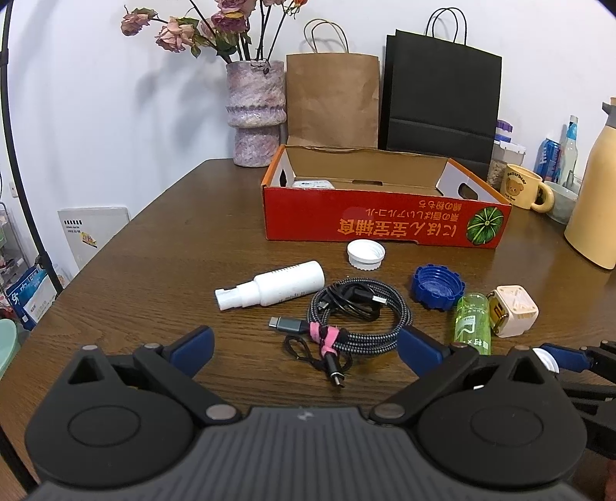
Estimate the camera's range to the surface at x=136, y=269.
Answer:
29.3 cm
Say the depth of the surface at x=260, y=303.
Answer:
24.4 cm
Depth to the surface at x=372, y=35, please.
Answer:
50.0 cm
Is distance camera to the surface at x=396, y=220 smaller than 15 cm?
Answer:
No
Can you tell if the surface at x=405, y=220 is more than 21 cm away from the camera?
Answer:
Yes
